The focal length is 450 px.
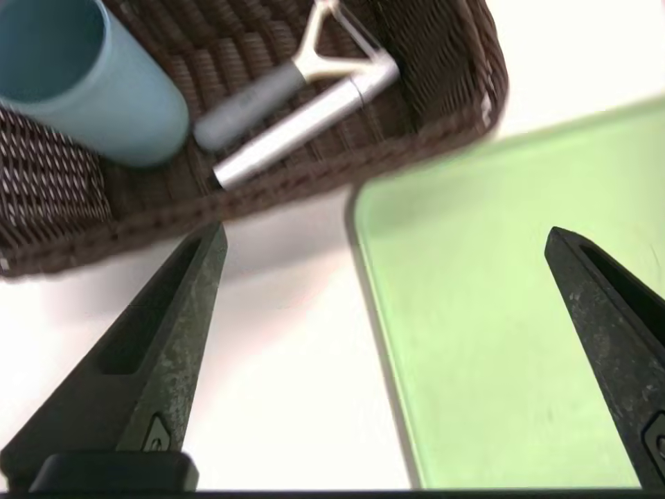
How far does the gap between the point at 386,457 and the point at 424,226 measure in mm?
154

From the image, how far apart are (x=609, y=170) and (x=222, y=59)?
293 millimetres

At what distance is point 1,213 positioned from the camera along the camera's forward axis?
0.259m

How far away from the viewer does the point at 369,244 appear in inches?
12.23

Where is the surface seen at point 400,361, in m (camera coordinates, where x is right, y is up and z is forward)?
(0.045, -0.074, 0.292)

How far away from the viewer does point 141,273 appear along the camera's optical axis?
0.333m

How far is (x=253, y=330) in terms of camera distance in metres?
0.312

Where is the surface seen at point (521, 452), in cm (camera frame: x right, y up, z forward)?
(11.7, -12.6, 27.0)

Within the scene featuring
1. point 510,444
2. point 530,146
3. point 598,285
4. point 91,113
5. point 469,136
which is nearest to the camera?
point 598,285

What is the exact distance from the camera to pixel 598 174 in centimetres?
29.6

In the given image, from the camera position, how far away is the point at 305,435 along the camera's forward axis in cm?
29.3

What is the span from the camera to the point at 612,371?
0.091 m

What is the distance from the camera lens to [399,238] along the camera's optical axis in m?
0.308

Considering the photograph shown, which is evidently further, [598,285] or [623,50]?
[623,50]

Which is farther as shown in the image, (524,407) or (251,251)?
(251,251)

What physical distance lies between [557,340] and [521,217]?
0.084m

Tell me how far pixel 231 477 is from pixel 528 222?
0.261 m

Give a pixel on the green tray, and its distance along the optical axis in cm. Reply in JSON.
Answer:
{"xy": [496, 312], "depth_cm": 28.9}
